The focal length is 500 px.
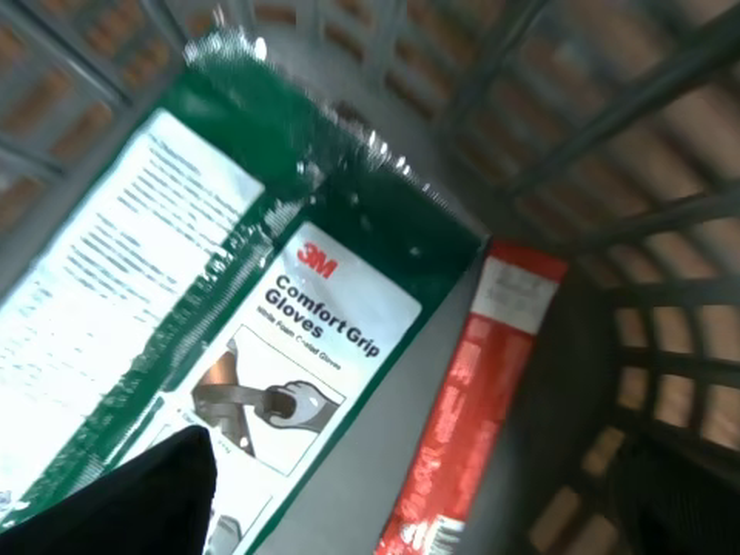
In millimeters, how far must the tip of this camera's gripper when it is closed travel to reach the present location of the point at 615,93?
103

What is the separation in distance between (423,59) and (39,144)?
0.430 feet

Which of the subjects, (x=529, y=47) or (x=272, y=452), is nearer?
(x=529, y=47)

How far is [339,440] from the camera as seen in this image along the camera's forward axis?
0.21 metres

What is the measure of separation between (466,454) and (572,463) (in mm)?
45

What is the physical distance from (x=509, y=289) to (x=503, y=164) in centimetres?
5.6

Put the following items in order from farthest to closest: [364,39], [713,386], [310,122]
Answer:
1. [310,122]
2. [364,39]
3. [713,386]

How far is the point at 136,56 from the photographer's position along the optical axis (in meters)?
0.18

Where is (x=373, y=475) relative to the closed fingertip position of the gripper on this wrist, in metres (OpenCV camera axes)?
(-0.005, 0.049, 0.114)

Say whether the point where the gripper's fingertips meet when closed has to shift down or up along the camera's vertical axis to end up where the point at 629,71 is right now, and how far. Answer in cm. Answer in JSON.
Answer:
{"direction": "up", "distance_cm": 8.3}

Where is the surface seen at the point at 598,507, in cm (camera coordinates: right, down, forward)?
(8.6, 8.6, 17.9)

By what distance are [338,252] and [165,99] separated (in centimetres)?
8.9

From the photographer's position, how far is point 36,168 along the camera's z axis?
7.09 inches

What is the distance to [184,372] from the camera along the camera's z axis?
200mm

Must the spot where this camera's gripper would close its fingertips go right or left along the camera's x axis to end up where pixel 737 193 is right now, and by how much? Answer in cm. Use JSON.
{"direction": "right", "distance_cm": 8.7}

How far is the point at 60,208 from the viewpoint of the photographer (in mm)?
199

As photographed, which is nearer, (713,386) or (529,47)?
(529,47)

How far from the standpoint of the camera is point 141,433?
7.82 inches

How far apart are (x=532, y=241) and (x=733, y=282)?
82mm

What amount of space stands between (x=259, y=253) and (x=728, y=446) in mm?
178

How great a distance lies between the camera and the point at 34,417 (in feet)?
0.64

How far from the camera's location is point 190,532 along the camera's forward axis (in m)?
0.09

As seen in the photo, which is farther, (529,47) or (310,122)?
(310,122)

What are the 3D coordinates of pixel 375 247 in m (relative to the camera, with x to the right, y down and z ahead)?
(0.003, -0.012, 0.210)

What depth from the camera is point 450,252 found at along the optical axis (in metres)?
0.21

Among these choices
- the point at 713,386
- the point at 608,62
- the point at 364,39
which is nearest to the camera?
the point at 608,62

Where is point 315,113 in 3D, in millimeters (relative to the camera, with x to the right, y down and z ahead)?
(-22, -68, 209)
